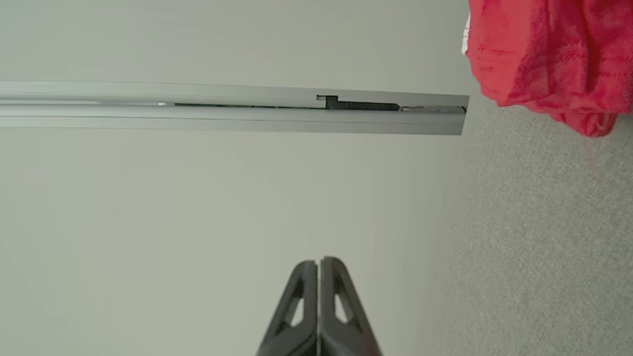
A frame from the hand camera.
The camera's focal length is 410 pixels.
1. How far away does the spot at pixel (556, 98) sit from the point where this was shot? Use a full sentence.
From where the picture was taken, the spot at pixel (556, 98) is about 16.6 cm away.
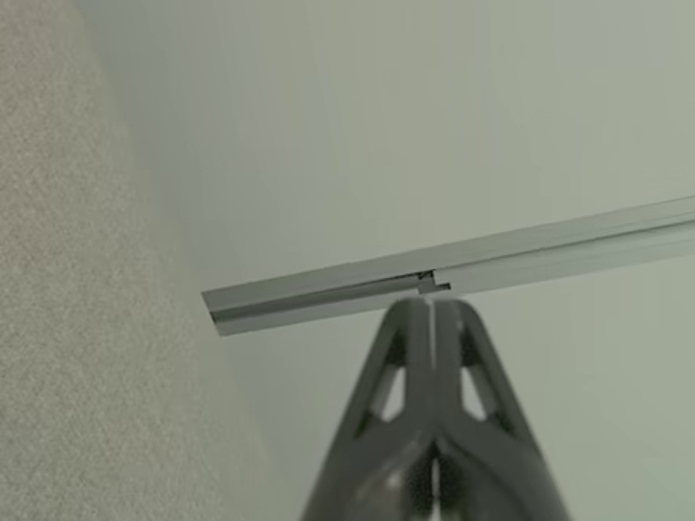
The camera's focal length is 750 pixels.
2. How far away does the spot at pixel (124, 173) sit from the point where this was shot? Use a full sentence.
From where the picture was taken, the spot at pixel (124, 173) is about 36.3 cm away.
